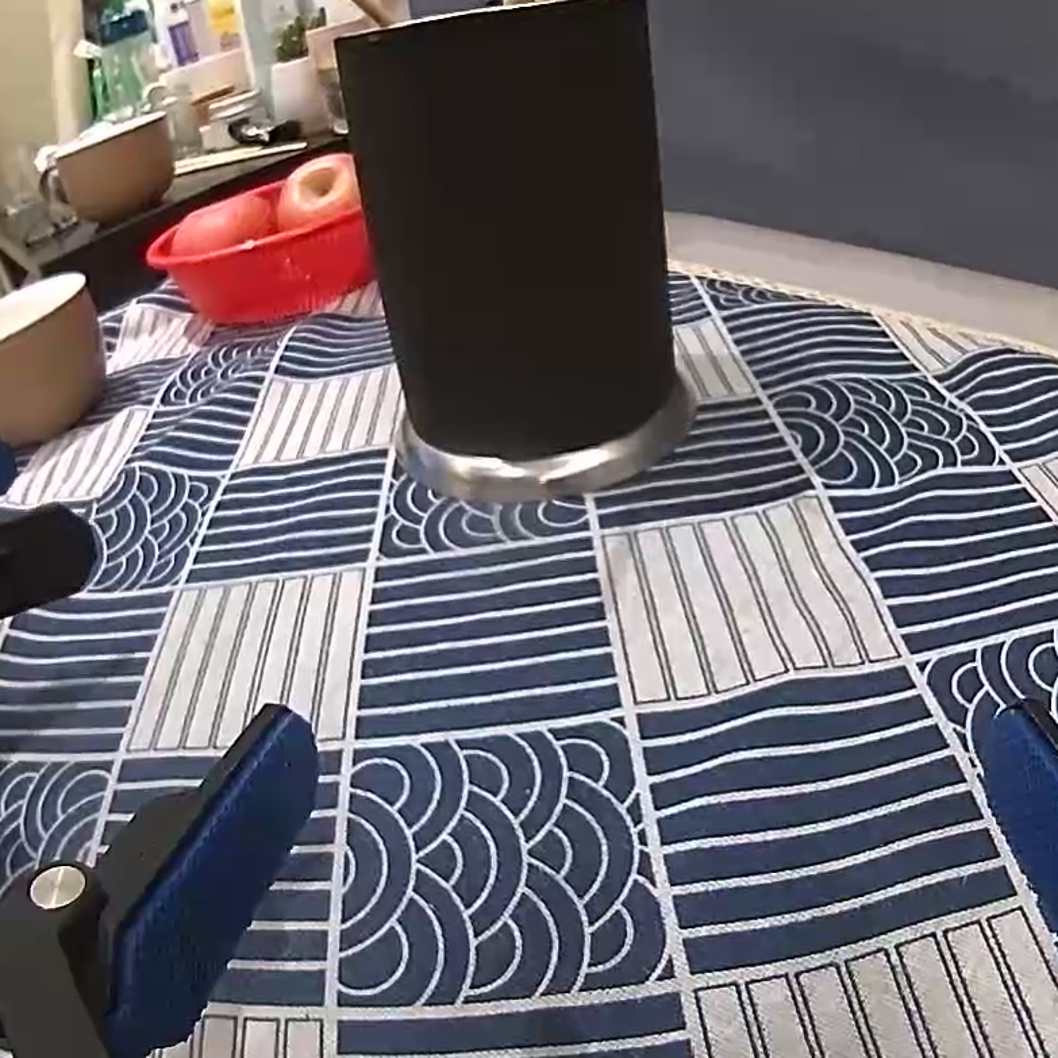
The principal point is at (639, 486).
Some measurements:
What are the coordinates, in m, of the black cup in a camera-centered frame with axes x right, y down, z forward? (-0.040, -0.102, 0.226)
